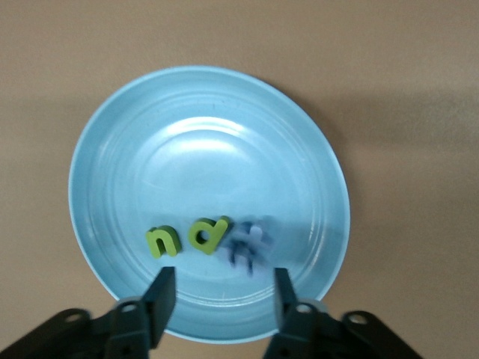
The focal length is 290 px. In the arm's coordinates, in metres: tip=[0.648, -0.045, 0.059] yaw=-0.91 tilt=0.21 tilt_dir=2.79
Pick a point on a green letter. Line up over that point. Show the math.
Green letter: at (205, 235)
Going straight down, the gripper lands at: (241, 251)
Gap right in the image ≈ -0.028 m
Gap up in the image ≈ 0.010 m
Image right, in the arm's axes = (cos(yaw), sin(yaw)) = (cos(-0.91), sin(-0.91)) = (0.614, -0.790)
Image up, in the arm's axes = (-sin(yaw), cos(yaw)) = (0.790, 0.614)
Move = gap right × image right + gap up × image up = -0.028 × (0.614, -0.790) + 0.010 × (0.790, 0.614) = (-0.009, 0.028) m
Goal = tip + move = (0.648, -0.045) + (-0.009, 0.028) = (0.639, -0.017) m
Distance to move = √((-0.009)² + 0.028²) = 0.029 m
Already lined up (within 0.02 m)? 0.029 ≥ 0.02, so no
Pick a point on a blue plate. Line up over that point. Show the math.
Blue plate: at (190, 143)
Going straight down, the gripper lands at: (241, 251)
Gap right in the image ≈ -0.036 m
Gap up in the image ≈ 0.080 m
Image right, in the arm's axes = (cos(yaw), sin(yaw)) = (cos(-0.91), sin(-0.91)) = (0.614, -0.790)
Image up, in the arm's axes = (-sin(yaw), cos(yaw)) = (0.790, 0.614)
Move = gap right × image right + gap up × image up = -0.036 × (0.614, -0.790) + 0.080 × (0.790, 0.614) = (0.041, 0.078) m
Goal = tip + move = (0.648, -0.045) + (0.041, 0.078) = (0.689, 0.033) m
Distance to move = √(0.041² + 0.078²) = 0.088 m
Already lined up (within 0.02 m)? 0.088 ≥ 0.02, so no
